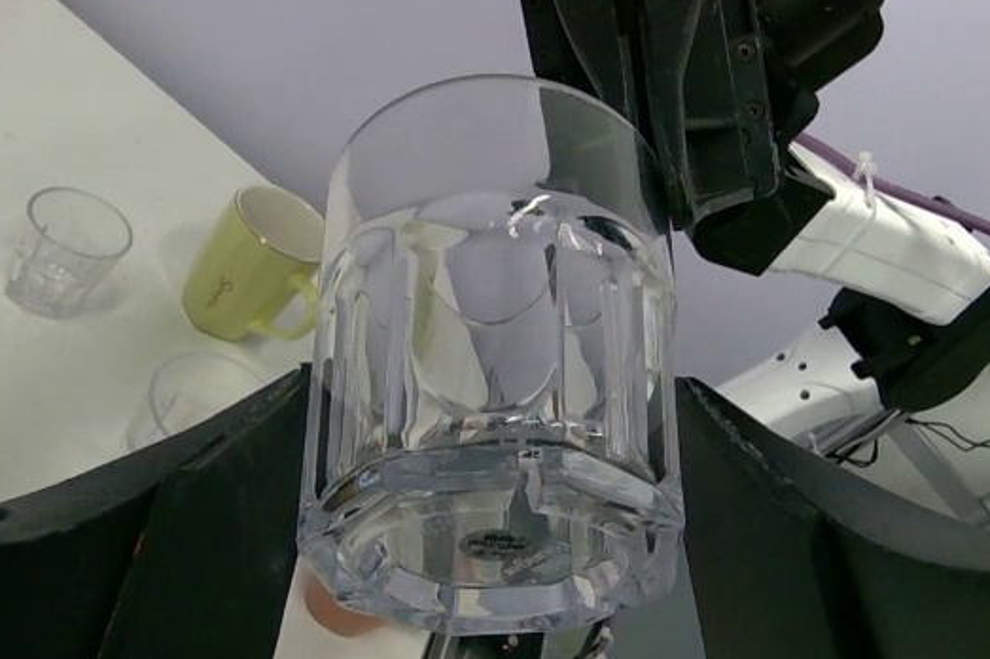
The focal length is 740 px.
### Should the gripper move to the right or to the left in order to pull away from the pale yellow-green cup at (258,258)?
right

### the move from the handle at (301,284) to the pale yellow-green cup at (258,258) in camera left/right, up/down, forward/back? Measure in mm. No need to be exact.
left: 24 millimetres, up: 19 millimetres, back: 28 millimetres

